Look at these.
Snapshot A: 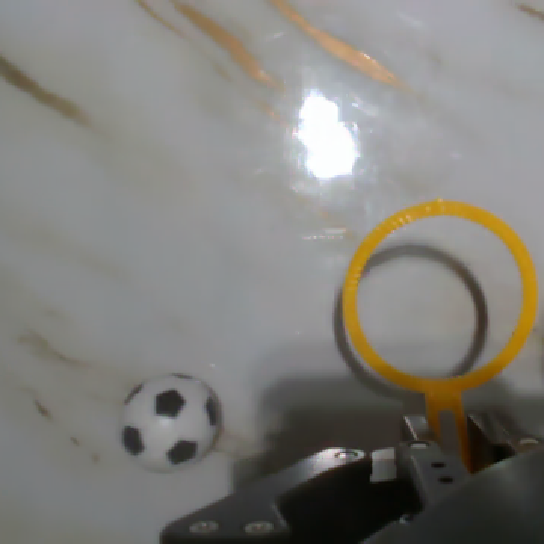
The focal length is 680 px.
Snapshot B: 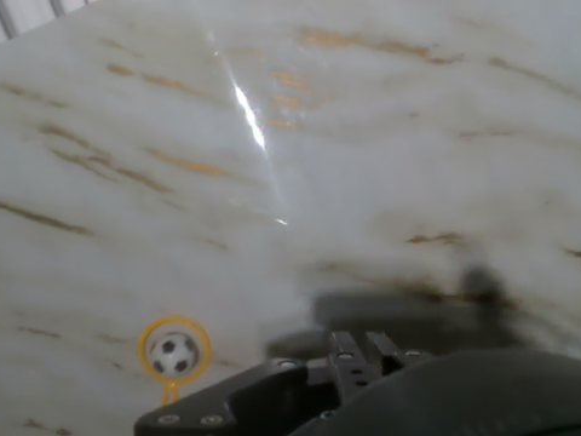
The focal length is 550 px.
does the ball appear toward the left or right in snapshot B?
left

